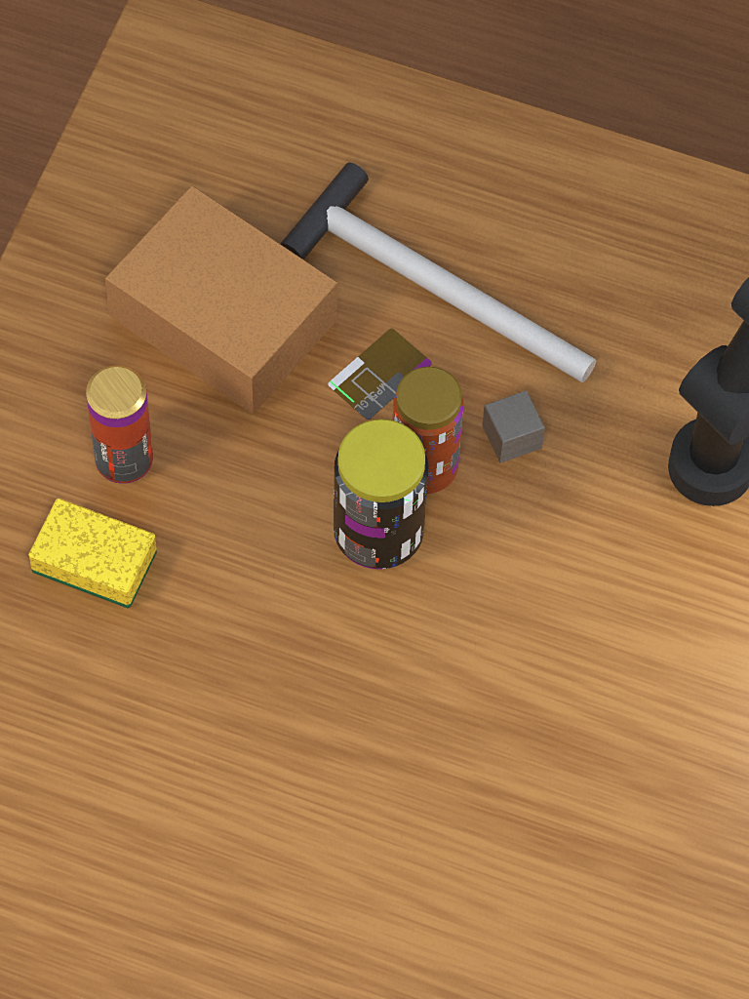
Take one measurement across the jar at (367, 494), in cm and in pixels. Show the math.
Real span ~ 8.1 cm
Opposite edges: (334, 494), (426, 494)
Span in pixels = 426 - 334 = 92 px
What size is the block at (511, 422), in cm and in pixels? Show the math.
Real span ~ 5.6 cm
Opposite edges: (502, 399), (524, 454)
Span in pixels = sqrt((524 - 502)**2 + (454 - 399)**2) = 59 px
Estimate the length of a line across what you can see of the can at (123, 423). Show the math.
Real span ~ 5.2 cm
Opposite edges: (91, 428), (149, 420)
Span in pixels = sqrt((149 - 91)**2 + (428 - 420)**2) = 59 px
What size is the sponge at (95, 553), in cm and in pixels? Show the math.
Real span ~ 10.2 cm
Opposite edges: (39, 532), (147, 573)
Span in pixels = sqrt((147 - 39)**2 + (573 - 532)**2) = 116 px
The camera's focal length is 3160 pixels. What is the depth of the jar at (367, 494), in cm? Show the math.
Depth = focal length * real span / span in pixels = 3160 * 8.1 / 92 = 278.2 cm
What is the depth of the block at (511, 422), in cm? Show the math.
Depth = focal length * real span / span in pixels = 3160 * 5.6 / 59 = 299.9 cm
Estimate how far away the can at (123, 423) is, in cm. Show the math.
Depth = focal length * real span / span in pixels = 3160 * 5.2 / 59 = 278.5 cm
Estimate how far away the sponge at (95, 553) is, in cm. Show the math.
Depth = focal length * real span / span in pixels = 3160 * 10.2 / 116 = 277.9 cm
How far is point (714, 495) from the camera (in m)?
2.848
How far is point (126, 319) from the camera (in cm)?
293.0
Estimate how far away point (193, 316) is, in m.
2.872
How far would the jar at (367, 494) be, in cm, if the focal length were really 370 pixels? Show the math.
Depth = focal length * real span / span in pixels = 370 * 8.1 / 92 = 32.6 cm
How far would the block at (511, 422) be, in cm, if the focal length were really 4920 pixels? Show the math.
Depth = focal length * real span / span in pixels = 4920 * 5.6 / 59 = 467.0 cm
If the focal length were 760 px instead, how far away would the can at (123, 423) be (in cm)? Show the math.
Depth = focal length * real span / span in pixels = 760 * 5.2 / 59 = 67.0 cm
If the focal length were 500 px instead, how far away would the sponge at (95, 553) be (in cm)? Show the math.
Depth = focal length * real span / span in pixels = 500 * 10.2 / 116 = 44.0 cm
